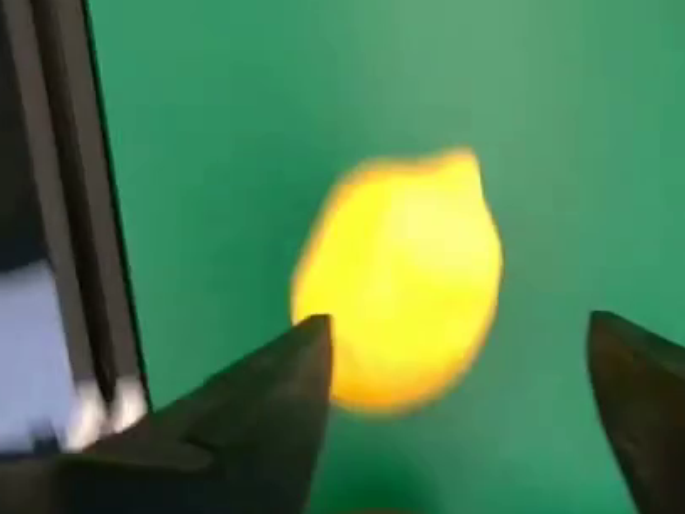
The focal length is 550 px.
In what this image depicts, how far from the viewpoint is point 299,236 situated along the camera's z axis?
0.172 metres

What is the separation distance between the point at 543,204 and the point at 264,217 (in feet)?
0.287

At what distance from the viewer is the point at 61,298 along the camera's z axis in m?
0.177

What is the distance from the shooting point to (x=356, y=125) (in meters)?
0.166

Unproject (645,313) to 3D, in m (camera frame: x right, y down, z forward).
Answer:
(0.102, 0.019, 0.172)

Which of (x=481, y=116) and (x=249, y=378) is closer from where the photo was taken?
(x=249, y=378)

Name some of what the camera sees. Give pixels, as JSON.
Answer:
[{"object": "yellow lemon", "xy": [397, 279]}]

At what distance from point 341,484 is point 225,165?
109 mm

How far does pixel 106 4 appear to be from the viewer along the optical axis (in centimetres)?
16.2

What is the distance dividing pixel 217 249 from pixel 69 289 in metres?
0.046

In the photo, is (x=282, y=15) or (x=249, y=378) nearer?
(x=249, y=378)

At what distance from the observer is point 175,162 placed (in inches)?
6.64

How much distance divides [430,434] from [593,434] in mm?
57

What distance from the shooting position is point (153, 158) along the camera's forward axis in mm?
168

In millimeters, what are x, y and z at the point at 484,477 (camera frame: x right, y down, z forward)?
(48, 75, 182)

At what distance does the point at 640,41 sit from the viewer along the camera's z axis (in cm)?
15.8

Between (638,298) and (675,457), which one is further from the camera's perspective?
(638,298)

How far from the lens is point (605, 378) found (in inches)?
3.59
